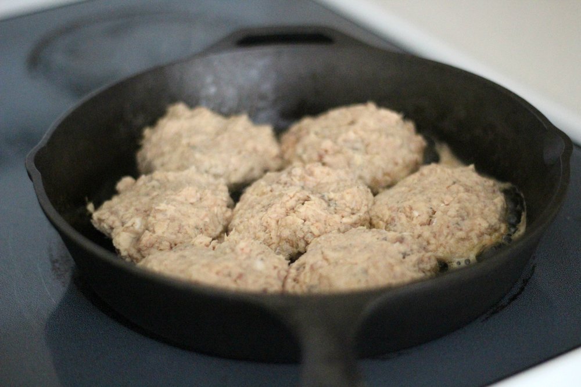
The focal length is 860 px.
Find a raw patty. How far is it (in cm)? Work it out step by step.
Location: (359, 262)
Endpoints: (289, 270), (431, 254)
Size in pixels = sqrt((431 - 289)^2 + (270 - 254)^2) = 143 px
Actual size ≈ 7.9 cm
Distance from the camera = focal length * actual size / size in pixels = 860 * 7.9 / 143 = 47.5 cm
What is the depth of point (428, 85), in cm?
61.5
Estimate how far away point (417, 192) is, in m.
0.53
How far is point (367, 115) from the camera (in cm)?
60.2
